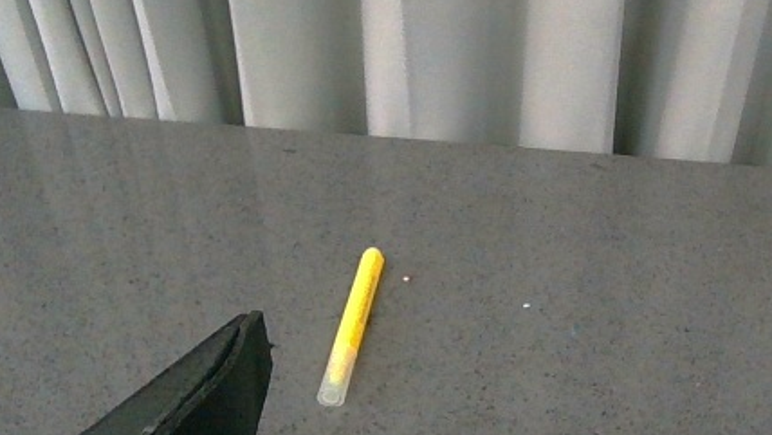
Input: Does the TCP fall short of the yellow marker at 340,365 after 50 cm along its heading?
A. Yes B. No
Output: B.
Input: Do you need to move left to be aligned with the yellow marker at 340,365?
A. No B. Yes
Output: B.
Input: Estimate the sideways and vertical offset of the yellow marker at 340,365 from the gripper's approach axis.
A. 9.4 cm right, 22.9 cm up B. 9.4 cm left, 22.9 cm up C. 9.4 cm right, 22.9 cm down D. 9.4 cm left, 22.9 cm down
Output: D.
